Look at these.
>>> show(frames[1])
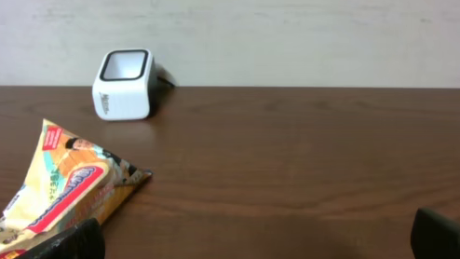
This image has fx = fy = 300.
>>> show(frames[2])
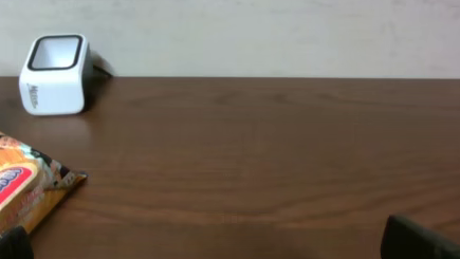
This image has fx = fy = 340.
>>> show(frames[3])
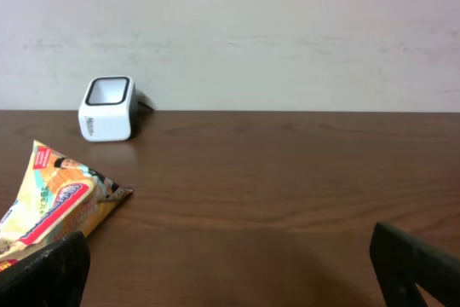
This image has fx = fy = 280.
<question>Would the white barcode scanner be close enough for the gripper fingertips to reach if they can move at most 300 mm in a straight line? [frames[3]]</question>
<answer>No</answer>
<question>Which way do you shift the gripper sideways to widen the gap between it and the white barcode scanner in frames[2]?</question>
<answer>Right</answer>
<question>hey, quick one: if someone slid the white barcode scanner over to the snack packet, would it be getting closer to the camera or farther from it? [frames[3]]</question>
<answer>Closer</answer>
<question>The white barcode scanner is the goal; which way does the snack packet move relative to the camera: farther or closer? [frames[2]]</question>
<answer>Farther</answer>
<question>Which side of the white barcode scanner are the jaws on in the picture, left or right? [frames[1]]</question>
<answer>Right</answer>
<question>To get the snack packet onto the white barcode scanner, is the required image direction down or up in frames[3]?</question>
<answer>Up</answer>
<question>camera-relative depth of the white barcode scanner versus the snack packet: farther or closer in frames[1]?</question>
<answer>Farther</answer>
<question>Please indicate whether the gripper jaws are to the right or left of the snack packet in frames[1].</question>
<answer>Right</answer>
